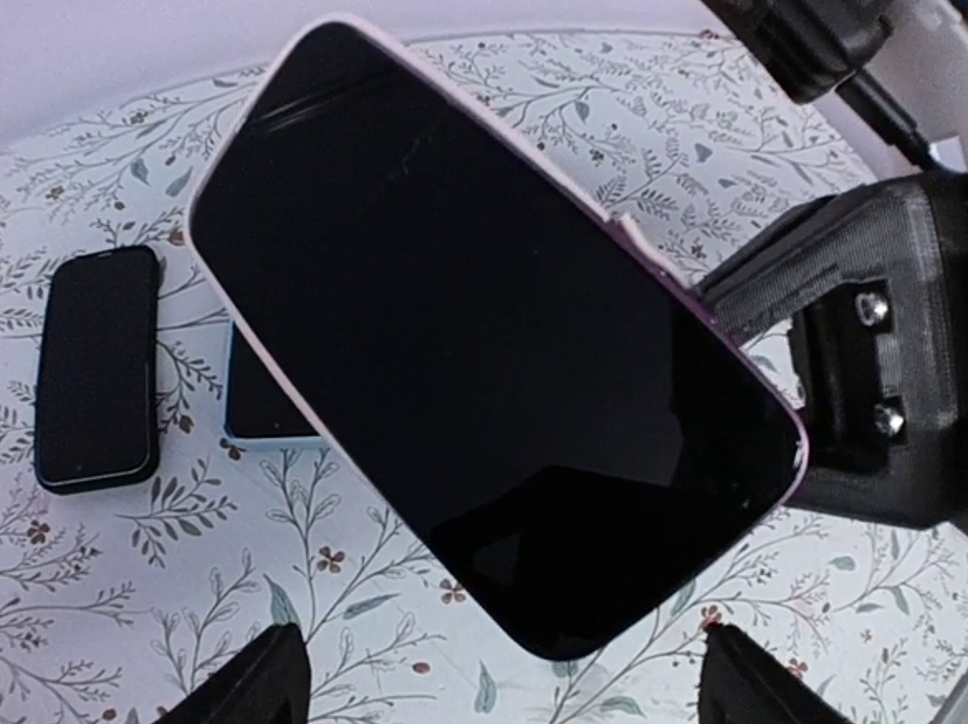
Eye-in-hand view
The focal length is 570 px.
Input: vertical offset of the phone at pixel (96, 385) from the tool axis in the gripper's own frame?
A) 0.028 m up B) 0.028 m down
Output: B
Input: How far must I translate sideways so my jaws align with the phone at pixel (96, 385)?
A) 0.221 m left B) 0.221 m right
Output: A
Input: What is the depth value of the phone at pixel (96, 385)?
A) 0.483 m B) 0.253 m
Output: B
